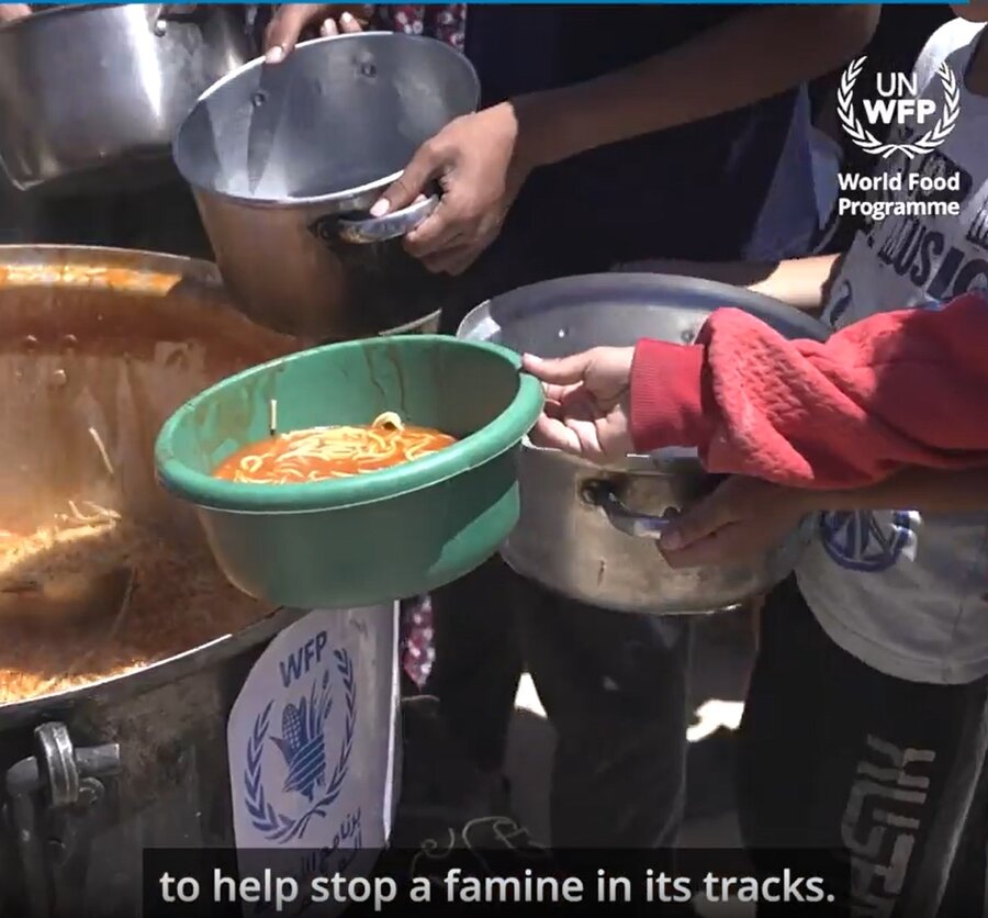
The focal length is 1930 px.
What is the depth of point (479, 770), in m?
2.065
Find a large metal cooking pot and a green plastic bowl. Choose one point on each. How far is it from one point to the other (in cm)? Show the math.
Large metal cooking pot: at (641, 491), depth ≈ 142.9 cm
Green plastic bowl: at (372, 506), depth ≈ 130.2 cm
Gap in the image plane ≈ 19.2 cm
Depth gap = 142.9 - 130.2 = 12.7 cm
Distance = √(gap in the image plane² + depth gap²) = √(19.2² + 12.7²) = 23.0 cm
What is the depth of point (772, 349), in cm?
131.0
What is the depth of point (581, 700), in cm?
183.5
